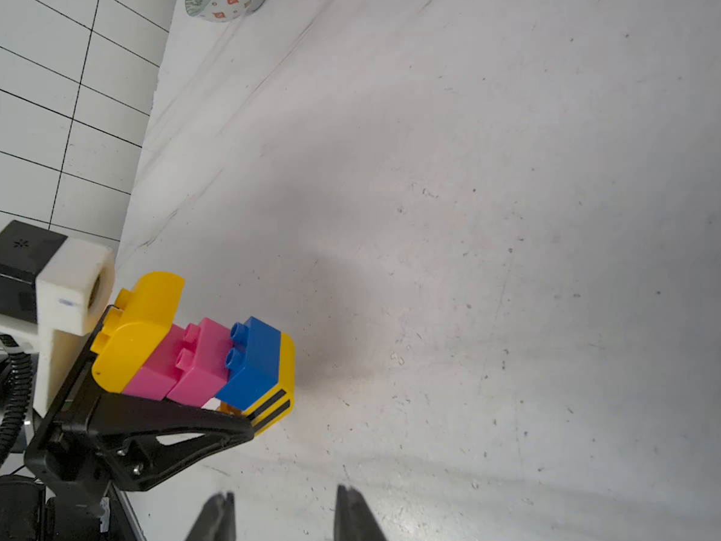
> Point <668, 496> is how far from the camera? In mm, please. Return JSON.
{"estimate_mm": 149}
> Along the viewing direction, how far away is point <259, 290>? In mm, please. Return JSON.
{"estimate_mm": 316}
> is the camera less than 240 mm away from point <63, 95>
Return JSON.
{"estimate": false}
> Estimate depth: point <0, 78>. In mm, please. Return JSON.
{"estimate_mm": 514}
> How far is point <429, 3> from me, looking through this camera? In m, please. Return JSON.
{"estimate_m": 0.258}
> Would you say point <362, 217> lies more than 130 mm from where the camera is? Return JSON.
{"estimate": true}
